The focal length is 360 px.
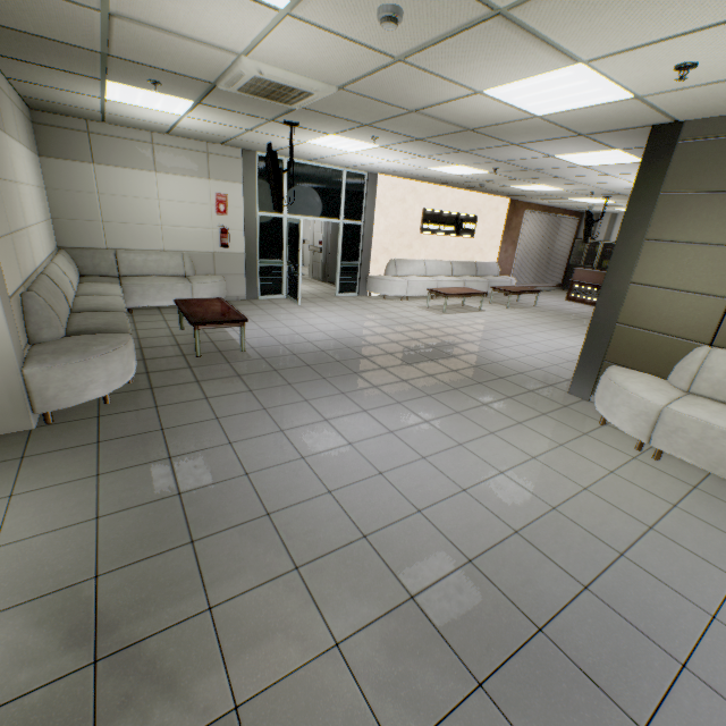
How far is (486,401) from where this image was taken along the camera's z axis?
15.4 ft

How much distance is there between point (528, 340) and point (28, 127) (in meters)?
9.49

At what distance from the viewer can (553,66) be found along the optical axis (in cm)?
288

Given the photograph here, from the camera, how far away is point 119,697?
1.57 meters

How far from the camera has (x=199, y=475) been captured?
115 inches

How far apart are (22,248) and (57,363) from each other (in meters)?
1.76

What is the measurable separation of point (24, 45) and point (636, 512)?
6899 millimetres

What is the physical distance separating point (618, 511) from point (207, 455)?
3.47 metres

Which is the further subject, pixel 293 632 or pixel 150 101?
pixel 150 101

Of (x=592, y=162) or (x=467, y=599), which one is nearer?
(x=467, y=599)

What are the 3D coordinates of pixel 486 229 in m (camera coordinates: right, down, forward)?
(4.34, -4.70, 12.79)

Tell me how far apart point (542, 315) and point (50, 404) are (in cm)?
1080

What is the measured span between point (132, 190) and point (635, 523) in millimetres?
9146

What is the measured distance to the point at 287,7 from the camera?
95.8 inches

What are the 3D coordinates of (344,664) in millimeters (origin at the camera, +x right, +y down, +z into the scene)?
(-91, 1460, 1760)

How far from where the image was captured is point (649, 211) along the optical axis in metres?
4.14

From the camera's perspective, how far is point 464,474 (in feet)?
10.6

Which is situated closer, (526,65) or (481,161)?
(526,65)

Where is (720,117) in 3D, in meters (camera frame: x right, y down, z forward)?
(3.55, -2.43, 3.60)

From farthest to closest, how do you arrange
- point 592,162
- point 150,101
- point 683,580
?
point 592,162 → point 150,101 → point 683,580

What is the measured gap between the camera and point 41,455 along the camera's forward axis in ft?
9.78

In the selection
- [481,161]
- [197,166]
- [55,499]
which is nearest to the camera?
[55,499]

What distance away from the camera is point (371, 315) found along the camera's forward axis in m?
8.57
